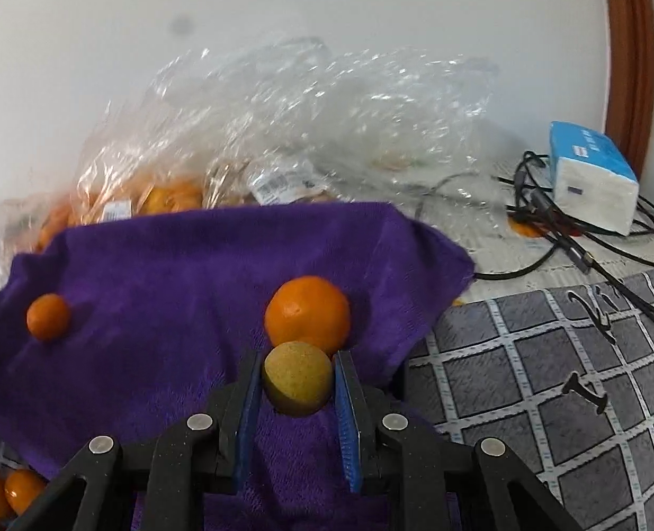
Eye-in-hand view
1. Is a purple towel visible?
yep
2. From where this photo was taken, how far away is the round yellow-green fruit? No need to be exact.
10cm
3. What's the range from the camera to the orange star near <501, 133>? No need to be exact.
I'd need a view that shows the orange star, and this one doesn't.
